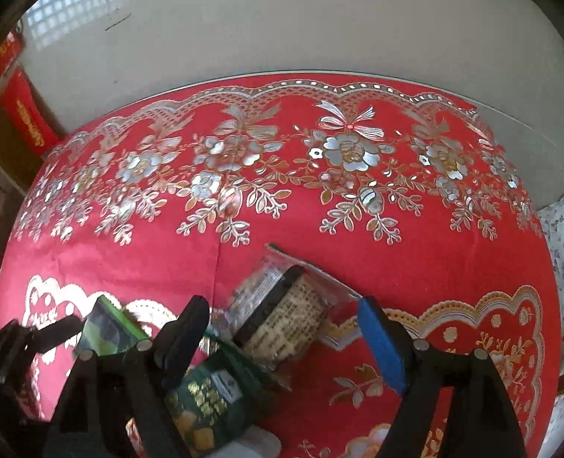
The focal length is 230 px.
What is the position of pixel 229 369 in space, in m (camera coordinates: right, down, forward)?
(-0.027, 0.072, 0.100)

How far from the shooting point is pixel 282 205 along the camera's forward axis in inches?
6.32

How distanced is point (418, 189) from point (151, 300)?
0.712ft

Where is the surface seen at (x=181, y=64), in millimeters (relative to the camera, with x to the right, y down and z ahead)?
(-148, -244, 248)

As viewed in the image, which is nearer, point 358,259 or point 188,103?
point 358,259

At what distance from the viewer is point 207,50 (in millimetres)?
235

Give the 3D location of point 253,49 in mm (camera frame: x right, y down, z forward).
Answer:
(-39, -245, 240)

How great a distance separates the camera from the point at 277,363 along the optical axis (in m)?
0.10

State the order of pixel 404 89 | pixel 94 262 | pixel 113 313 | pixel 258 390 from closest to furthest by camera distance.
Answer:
pixel 258 390
pixel 113 313
pixel 94 262
pixel 404 89

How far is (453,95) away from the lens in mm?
240

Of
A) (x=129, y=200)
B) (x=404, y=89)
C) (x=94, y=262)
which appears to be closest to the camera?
(x=94, y=262)

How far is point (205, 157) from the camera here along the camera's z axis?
192 mm

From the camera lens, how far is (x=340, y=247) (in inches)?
5.63

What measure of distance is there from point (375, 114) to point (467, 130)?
0.14 metres

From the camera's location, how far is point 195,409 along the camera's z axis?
0.08m

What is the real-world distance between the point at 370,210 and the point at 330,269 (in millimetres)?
53

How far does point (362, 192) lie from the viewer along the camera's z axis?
0.16 m

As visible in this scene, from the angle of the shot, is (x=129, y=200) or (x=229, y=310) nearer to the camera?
(x=229, y=310)

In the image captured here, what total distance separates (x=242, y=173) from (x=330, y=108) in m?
0.12

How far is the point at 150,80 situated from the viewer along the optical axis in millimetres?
261

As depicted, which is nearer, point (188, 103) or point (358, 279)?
point (358, 279)

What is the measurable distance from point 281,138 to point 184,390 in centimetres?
20.3

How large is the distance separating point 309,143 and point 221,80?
0.654 ft
